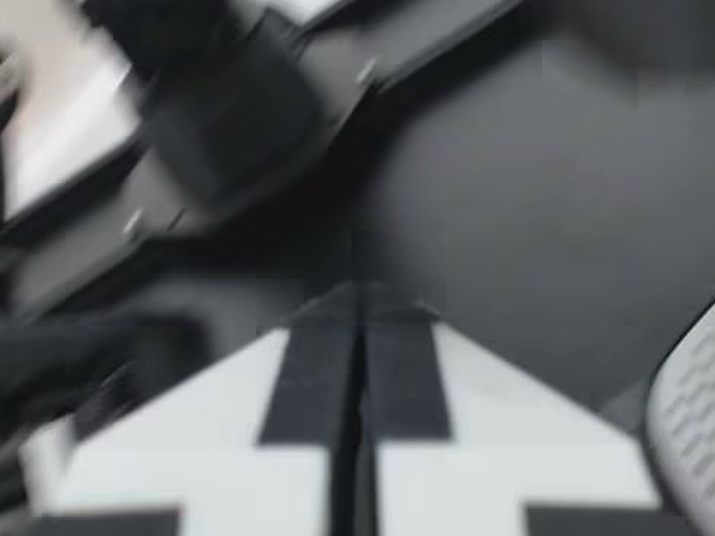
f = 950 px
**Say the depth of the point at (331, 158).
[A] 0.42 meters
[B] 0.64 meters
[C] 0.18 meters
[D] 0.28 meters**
B

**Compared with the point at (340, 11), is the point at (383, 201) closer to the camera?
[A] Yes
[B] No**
A

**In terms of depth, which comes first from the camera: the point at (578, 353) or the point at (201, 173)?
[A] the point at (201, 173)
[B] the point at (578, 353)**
B

